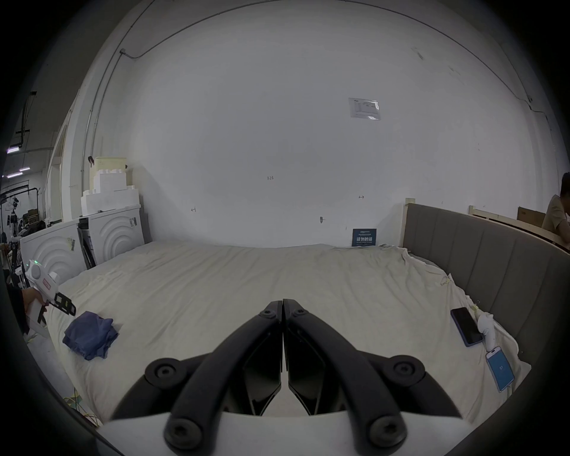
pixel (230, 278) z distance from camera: 70 cm
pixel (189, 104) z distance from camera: 102 cm
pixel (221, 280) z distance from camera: 68 cm
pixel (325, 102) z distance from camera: 93 cm
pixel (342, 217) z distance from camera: 110 cm
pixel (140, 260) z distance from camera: 80 cm
